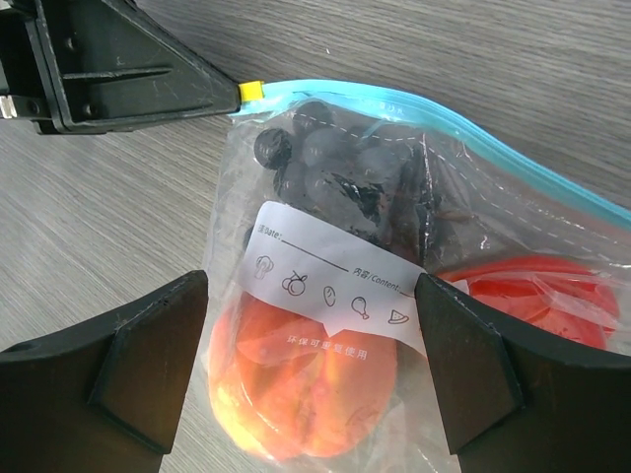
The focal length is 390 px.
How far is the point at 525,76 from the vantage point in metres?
0.162

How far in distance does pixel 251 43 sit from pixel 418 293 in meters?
0.173

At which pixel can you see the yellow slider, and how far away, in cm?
(253, 90), 18.6 cm

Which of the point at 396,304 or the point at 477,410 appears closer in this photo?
the point at 477,410

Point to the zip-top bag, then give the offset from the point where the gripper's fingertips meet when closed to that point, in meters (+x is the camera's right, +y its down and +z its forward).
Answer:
(325,266), offset (0.006, -0.007, -0.015)

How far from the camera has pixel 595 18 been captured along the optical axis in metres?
0.150

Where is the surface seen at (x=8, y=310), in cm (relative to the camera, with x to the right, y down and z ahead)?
(-29.4, 7.1, 36.4)

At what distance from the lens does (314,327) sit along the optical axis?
0.444ft

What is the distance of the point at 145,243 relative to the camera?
0.273 m

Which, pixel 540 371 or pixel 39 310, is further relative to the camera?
pixel 39 310

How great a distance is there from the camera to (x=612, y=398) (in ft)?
0.169

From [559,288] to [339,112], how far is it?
0.373ft

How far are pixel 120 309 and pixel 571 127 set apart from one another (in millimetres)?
176

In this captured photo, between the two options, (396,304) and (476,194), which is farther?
(476,194)

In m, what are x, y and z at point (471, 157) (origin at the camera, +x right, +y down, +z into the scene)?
(0.068, -0.035, 0.169)

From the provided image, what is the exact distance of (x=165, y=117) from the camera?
187mm

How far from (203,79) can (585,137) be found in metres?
0.168

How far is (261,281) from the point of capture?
0.440 feet

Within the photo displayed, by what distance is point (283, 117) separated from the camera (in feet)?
0.554
